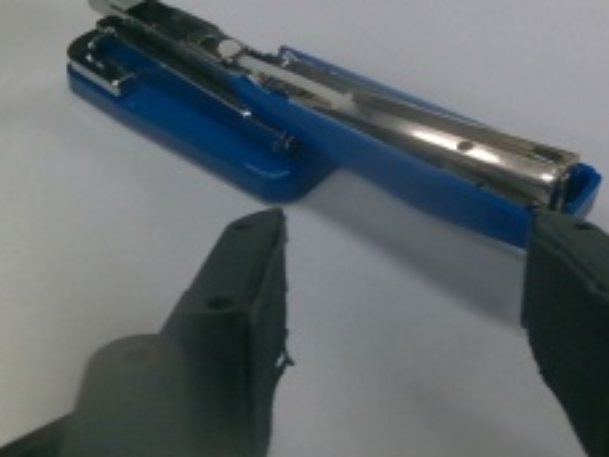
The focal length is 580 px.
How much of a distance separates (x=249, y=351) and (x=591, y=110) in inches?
7.12

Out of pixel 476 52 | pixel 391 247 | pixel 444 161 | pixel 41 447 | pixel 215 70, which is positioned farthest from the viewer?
pixel 476 52

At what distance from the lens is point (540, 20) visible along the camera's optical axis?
0.251 m

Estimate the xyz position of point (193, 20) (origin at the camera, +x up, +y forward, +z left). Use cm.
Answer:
(8.0, 22.5, 4.2)

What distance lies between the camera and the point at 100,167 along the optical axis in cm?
21.4

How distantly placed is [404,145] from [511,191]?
0.105ft

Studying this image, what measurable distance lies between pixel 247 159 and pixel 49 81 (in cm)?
12.1

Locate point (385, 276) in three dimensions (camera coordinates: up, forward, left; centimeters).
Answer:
(-1.4, 16.4, -2.3)

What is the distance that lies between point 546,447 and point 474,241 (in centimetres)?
6.2

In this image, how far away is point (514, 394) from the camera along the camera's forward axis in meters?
0.135

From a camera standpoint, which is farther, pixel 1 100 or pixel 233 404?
pixel 1 100

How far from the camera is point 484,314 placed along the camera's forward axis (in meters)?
0.151

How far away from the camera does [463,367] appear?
0.142 m

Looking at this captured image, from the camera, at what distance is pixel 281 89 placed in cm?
18.1

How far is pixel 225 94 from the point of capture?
0.652 feet

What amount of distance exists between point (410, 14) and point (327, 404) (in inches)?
7.67

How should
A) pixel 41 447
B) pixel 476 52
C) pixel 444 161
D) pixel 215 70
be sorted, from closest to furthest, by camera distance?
pixel 41 447 → pixel 444 161 → pixel 215 70 → pixel 476 52

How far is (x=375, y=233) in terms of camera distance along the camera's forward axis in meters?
0.176

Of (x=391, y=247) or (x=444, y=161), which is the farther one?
(x=391, y=247)

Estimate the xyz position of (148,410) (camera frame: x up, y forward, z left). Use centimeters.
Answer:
(-2.0, 6.4, 1.7)

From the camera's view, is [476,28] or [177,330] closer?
[177,330]

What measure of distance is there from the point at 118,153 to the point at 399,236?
11.0 centimetres

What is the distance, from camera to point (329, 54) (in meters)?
0.250
